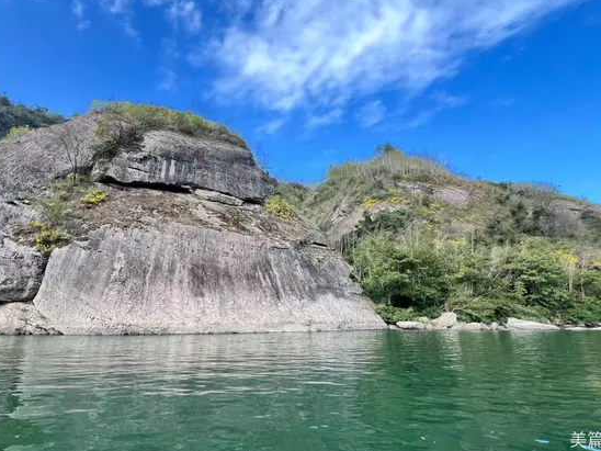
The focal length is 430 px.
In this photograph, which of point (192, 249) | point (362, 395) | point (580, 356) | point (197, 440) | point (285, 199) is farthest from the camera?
point (285, 199)

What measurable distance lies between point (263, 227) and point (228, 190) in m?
5.15

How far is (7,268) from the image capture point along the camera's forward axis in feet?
77.1

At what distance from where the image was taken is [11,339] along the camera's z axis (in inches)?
778

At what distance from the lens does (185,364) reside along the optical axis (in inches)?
489

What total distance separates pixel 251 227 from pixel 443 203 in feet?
144

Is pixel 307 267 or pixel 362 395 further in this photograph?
pixel 307 267

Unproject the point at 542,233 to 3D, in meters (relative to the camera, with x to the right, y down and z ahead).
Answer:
(36.03, 1.14, 64.76)

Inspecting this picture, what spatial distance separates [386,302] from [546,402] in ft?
90.2

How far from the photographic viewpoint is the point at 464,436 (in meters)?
5.79

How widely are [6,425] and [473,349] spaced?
15.5m

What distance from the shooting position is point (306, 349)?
55.6ft

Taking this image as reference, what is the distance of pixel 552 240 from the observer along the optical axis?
60813 mm

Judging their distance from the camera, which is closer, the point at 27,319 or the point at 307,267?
the point at 27,319

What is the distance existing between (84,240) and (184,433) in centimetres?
2265

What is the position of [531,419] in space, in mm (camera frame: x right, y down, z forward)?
(3500, 2945, 6591)

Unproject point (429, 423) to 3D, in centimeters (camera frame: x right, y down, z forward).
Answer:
(192, 295, 646)

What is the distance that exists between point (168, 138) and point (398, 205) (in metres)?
37.6

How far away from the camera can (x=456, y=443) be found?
5.48 meters

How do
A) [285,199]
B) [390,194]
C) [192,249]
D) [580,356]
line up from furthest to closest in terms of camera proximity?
[390,194], [285,199], [192,249], [580,356]

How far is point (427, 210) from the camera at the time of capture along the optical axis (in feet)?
208

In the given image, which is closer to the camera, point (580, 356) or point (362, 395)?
point (362, 395)

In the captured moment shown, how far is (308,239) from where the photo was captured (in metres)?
34.8
